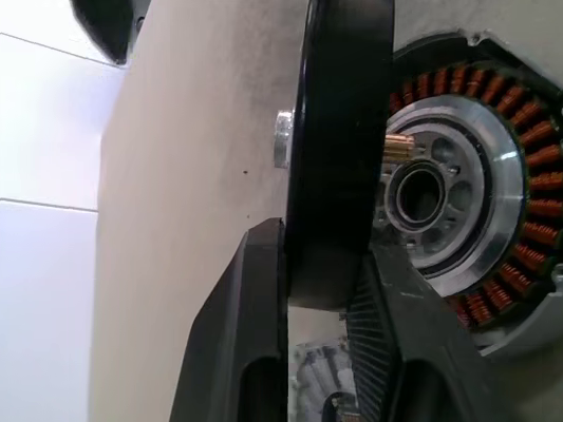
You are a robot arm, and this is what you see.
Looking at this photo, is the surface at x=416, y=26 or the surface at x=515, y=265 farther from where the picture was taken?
The surface at x=416, y=26

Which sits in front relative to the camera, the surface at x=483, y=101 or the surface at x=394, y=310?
The surface at x=394, y=310

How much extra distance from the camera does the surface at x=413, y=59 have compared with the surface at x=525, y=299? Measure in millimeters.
35 mm

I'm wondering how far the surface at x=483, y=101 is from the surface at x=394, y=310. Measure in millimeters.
80 mm

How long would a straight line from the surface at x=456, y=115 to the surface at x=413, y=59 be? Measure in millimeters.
27 mm

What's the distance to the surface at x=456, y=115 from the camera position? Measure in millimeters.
122 mm

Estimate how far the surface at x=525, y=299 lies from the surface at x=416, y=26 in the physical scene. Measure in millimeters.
112 mm

